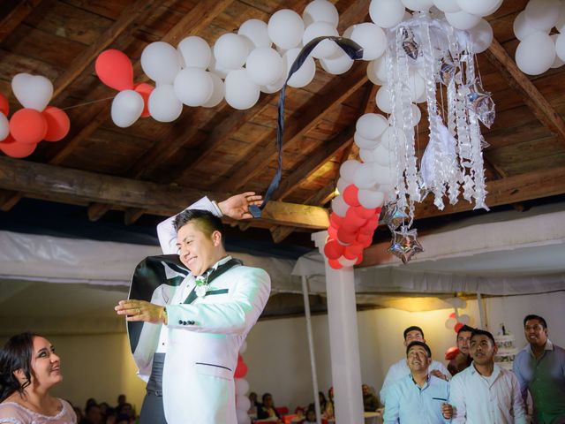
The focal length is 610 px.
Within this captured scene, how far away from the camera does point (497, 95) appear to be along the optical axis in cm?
437

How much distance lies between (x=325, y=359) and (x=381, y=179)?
241 inches

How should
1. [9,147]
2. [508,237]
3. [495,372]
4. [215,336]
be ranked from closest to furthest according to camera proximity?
[215,336]
[9,147]
[495,372]
[508,237]

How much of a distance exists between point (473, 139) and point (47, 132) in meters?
2.03

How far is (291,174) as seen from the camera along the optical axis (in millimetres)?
5055

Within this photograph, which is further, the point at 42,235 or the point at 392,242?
the point at 42,235

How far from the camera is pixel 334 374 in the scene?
5.04m

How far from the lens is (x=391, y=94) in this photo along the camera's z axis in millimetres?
2812

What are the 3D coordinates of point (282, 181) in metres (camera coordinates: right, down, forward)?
(0.00, -0.25, 5.14)

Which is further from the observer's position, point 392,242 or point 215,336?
point 392,242

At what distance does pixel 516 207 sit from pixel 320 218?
1.61 meters

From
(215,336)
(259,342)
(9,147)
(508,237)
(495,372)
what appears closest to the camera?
(215,336)

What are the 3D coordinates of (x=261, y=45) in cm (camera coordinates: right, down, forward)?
(-9, -75, 276)

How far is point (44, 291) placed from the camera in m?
5.88

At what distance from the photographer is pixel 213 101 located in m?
2.88

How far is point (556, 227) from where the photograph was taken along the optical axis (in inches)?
169

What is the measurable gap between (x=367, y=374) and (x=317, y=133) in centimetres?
529

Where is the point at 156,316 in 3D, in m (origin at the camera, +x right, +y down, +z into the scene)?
(-0.33, 0.28, 1.63)

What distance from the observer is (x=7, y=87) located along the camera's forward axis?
342cm

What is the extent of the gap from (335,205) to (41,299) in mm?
3520

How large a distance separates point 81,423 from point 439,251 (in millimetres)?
4533

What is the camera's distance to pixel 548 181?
14.2 feet

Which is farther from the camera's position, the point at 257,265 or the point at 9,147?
the point at 257,265
